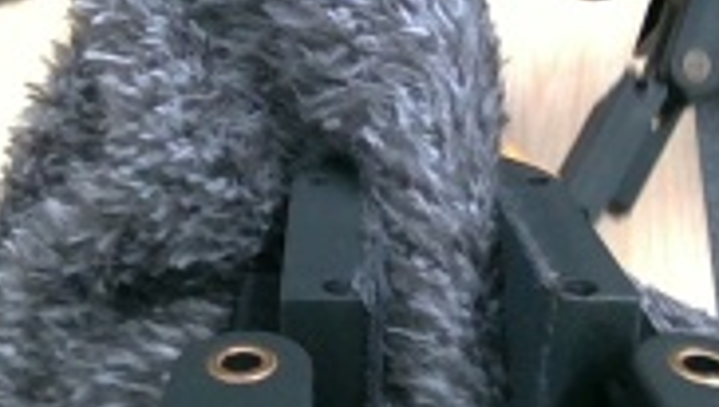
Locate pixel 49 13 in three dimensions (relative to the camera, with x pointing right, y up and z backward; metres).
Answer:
(-0.130, 0.080, -0.354)

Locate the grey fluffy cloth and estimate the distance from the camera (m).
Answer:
[278,69], 0.088 m

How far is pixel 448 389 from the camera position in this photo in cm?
8.1

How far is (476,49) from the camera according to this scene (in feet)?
0.29

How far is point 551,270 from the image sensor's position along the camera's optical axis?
0.08m

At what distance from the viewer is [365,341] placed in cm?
7.4

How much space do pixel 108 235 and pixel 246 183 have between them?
0.01 meters

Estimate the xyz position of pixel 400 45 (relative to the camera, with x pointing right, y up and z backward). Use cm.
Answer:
(0.4, 1.6, -8.5)

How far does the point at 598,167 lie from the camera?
154 millimetres

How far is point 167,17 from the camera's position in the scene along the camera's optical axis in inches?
3.52

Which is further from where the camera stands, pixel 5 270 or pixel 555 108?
pixel 555 108

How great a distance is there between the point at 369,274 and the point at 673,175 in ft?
0.93

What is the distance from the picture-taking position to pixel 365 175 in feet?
0.28

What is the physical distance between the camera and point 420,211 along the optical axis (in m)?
0.08

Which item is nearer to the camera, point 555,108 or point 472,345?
point 472,345

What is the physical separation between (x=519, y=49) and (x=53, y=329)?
0.32 meters

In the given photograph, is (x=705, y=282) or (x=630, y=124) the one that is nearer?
(x=630, y=124)

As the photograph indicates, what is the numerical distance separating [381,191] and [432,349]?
0.053 ft
